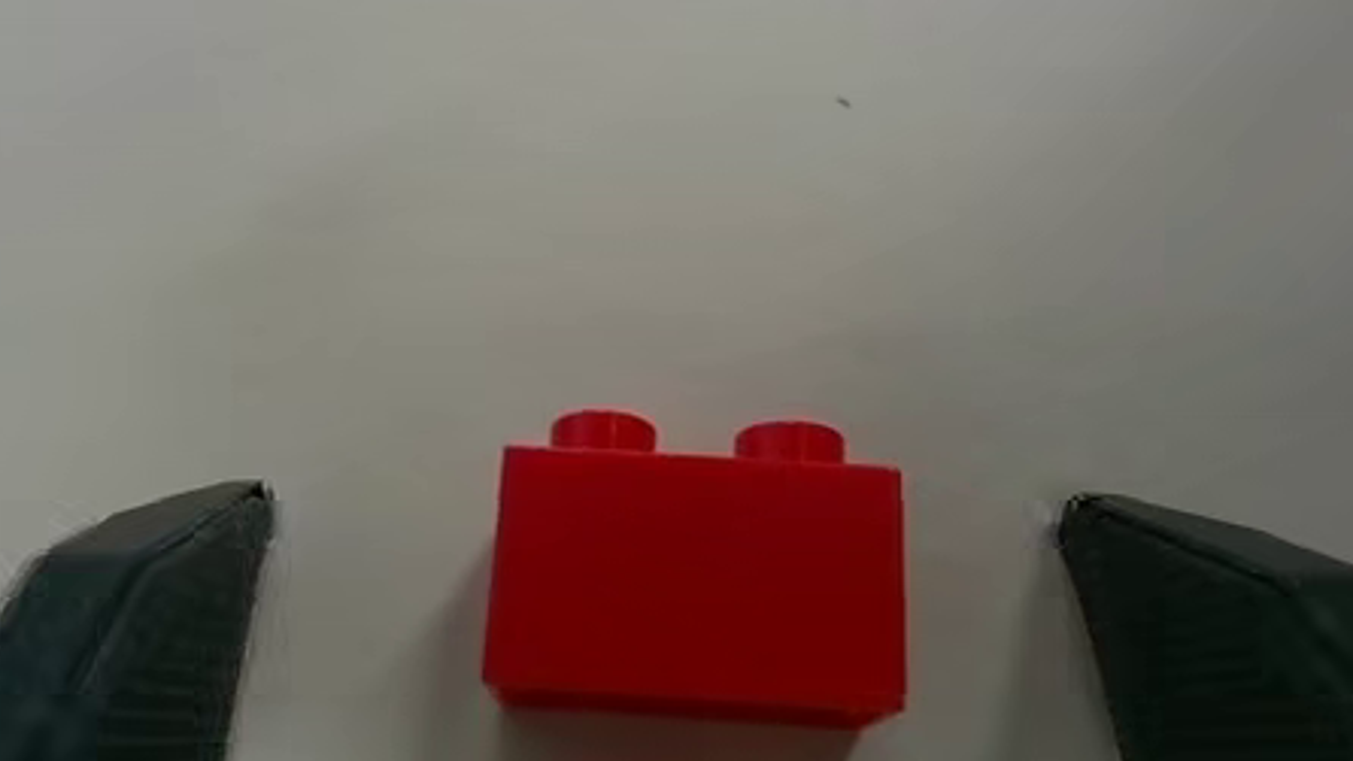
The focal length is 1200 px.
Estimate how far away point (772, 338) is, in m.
0.110
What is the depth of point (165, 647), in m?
0.076
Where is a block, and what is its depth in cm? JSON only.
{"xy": [702, 583], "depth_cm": 8.4}
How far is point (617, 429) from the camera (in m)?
0.091
